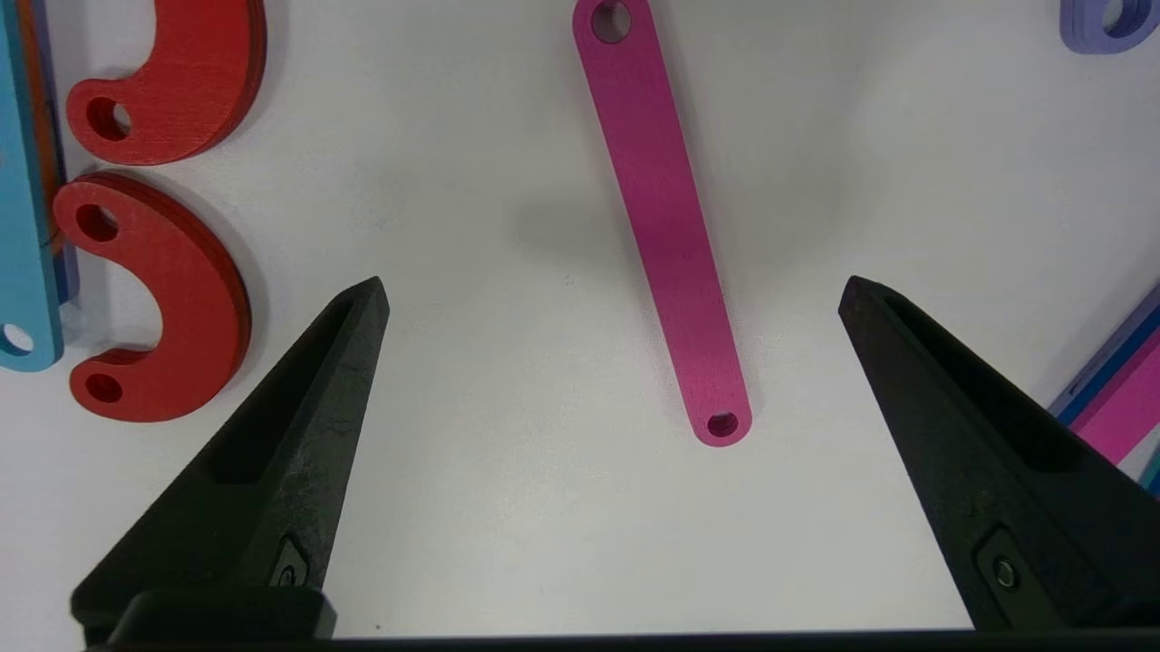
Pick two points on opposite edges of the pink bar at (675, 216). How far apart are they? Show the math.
Real size ≈ 1.8 cm
Endpoints: (631, 228), (701, 210)
Apparent size = √((701 - 631)² + (228 - 210)²) = 72 px
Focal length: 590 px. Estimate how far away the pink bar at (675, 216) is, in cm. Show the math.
Distance from the camera = focal length · real size / apparent size = 590 · 1.8 / 72 = 14.8 cm
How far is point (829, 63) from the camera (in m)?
0.140
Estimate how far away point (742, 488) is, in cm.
19.2
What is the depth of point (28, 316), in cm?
15.2
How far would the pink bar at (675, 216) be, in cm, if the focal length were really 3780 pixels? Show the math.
Distance from the camera = focal length · real size / apparent size = 3780 · 1.8 / 72 = 94.5 cm
